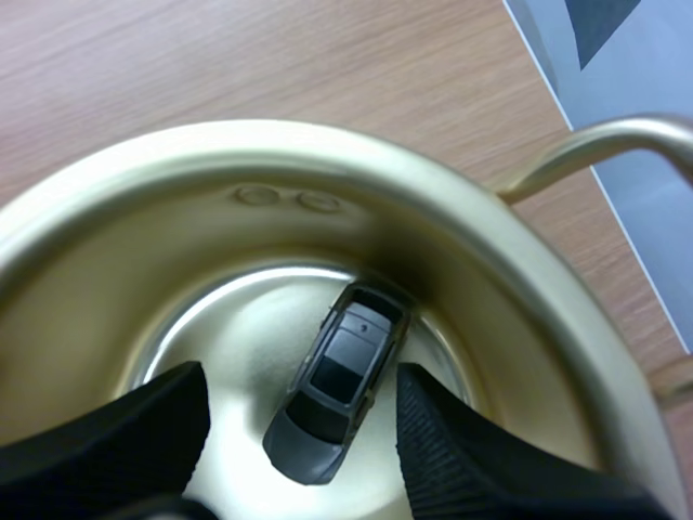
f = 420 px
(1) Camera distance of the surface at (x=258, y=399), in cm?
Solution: 13.8
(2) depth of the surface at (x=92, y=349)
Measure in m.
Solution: 0.118
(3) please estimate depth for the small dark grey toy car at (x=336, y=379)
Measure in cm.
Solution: 11.6
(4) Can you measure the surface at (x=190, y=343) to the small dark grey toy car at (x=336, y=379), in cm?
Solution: 5.4
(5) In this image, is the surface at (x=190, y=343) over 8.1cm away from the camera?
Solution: Yes.
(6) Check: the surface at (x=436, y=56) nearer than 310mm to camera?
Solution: Yes.
